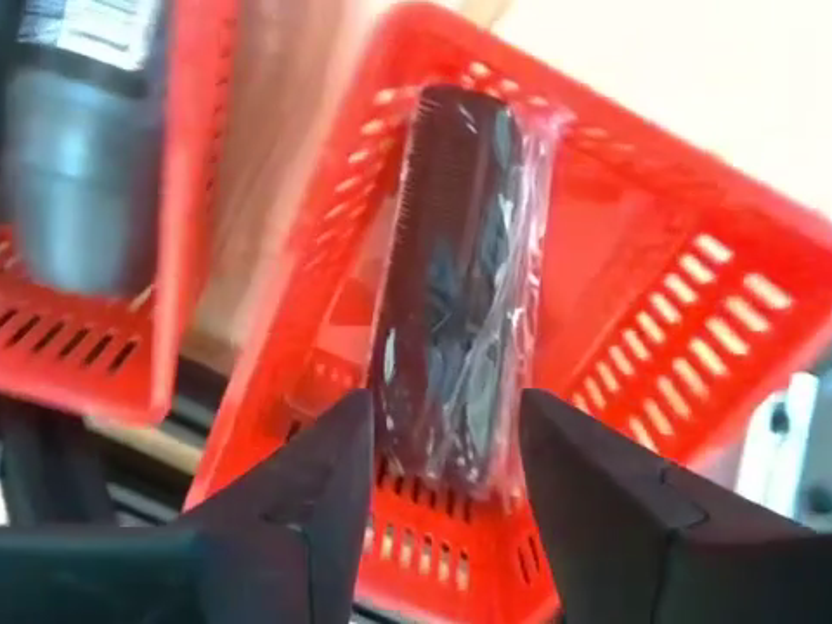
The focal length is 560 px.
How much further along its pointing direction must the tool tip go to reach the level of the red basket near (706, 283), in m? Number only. 0.051
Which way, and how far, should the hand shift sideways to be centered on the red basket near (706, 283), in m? 0.072 right
